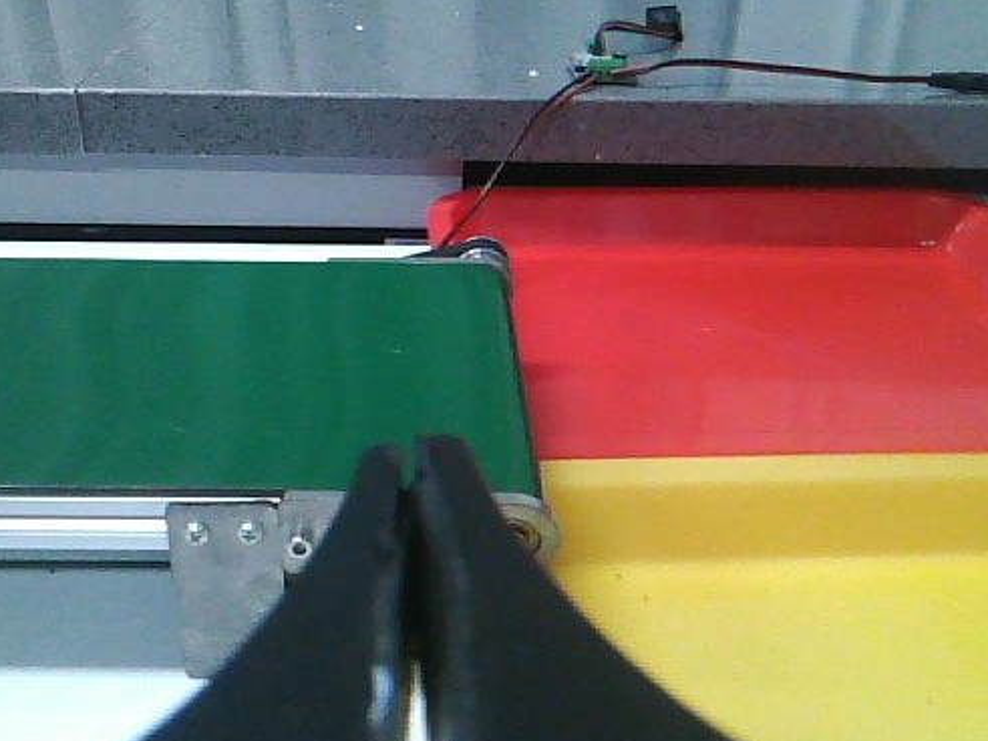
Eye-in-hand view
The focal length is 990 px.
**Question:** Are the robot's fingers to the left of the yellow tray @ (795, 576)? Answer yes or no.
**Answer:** Yes.

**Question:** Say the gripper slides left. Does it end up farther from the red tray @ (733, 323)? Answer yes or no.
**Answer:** Yes.

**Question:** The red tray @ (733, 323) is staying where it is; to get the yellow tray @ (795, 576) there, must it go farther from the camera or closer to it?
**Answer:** Farther.

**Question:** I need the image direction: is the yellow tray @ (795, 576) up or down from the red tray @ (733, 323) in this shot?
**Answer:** Down.

